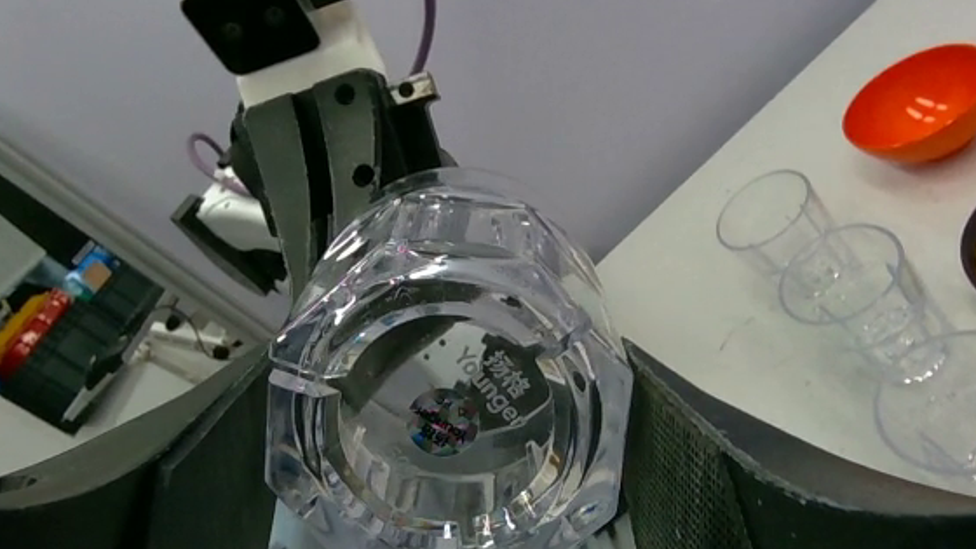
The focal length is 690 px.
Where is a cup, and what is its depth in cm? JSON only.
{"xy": [772, 218], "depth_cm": 66.9}
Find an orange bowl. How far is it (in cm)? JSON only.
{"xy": [922, 108], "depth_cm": 57.2}
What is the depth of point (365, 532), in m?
0.118
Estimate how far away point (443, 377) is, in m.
0.117
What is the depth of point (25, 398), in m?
3.001
